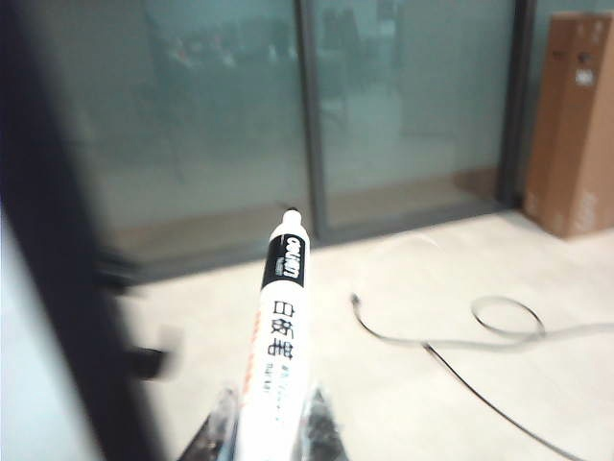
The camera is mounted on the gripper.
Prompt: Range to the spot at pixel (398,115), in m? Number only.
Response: 1.76

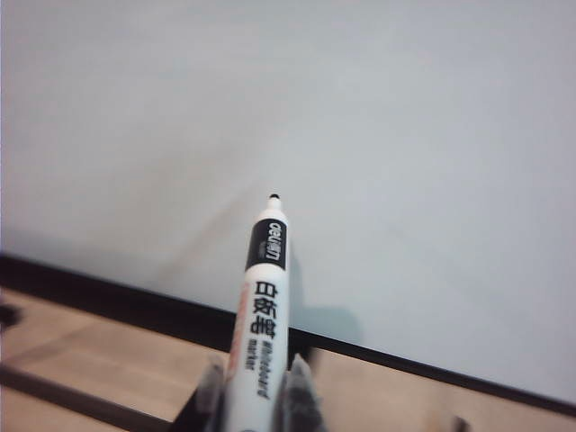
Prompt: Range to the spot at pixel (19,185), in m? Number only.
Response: 0.41

